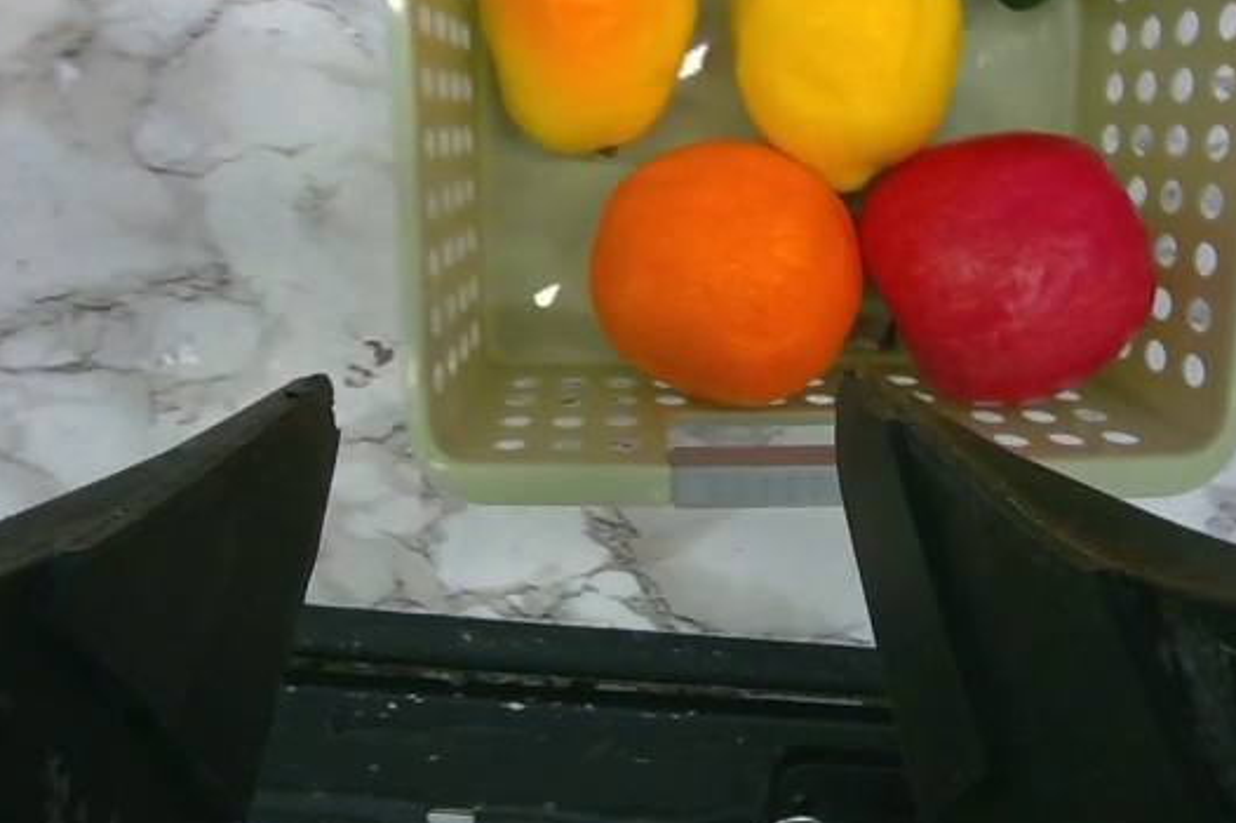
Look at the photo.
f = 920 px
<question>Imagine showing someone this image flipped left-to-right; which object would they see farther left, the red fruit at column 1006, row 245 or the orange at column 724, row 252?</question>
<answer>the red fruit</answer>
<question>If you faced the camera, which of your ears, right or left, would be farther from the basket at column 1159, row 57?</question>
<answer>right</answer>
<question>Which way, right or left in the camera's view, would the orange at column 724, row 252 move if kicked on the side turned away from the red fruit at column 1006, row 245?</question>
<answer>right</answer>
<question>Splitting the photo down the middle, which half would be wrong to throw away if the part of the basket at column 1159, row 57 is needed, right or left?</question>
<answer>right</answer>
